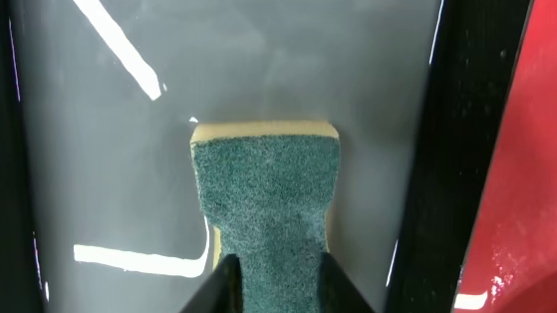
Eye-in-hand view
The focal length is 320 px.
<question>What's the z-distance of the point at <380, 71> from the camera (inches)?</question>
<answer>around 5.4 inches</answer>
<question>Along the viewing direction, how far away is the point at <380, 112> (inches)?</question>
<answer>around 5.5 inches</answer>
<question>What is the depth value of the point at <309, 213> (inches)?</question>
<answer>around 4.8 inches</answer>
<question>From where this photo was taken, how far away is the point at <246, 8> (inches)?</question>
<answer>around 5.1 inches</answer>
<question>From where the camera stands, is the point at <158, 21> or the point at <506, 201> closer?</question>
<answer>the point at <158, 21></answer>
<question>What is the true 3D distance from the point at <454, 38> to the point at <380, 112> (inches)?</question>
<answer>around 1.6 inches</answer>
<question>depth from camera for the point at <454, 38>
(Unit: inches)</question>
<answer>around 4.9 inches</answer>
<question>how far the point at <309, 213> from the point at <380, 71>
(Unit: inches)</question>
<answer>around 2.6 inches</answer>
